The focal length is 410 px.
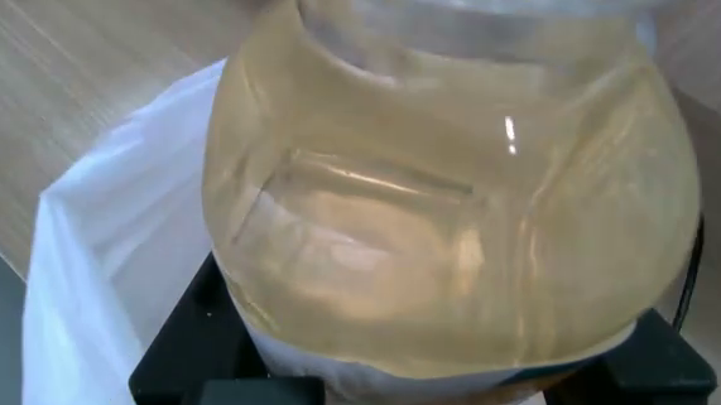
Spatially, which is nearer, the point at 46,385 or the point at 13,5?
the point at 46,385

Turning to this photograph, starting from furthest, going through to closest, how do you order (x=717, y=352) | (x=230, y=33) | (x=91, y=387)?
(x=230, y=33), (x=717, y=352), (x=91, y=387)

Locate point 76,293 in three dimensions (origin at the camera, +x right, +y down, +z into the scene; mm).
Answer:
(-117, 38, 166)

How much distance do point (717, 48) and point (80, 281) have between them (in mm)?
448

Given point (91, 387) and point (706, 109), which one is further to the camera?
point (706, 109)

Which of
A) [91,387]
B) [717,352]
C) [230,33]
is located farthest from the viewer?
[230,33]

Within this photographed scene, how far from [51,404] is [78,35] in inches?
12.68

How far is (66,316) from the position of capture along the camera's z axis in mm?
164

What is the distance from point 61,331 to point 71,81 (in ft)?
0.843

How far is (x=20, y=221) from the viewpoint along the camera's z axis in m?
0.284

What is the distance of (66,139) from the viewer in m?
0.312

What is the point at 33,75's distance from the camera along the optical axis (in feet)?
1.085

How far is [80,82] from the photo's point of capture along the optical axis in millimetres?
333

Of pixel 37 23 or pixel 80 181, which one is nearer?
pixel 80 181

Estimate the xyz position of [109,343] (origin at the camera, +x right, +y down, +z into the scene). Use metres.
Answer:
(-0.102, 0.058, 0.164)

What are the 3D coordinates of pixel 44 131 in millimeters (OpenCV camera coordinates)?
(-246, -55, 312)

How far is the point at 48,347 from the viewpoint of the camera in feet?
0.537

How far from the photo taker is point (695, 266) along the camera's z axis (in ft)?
1.018

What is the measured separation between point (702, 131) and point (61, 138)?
1.746ft

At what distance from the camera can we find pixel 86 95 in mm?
328

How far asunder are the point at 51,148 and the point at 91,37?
0.372 feet

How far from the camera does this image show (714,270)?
31.0cm
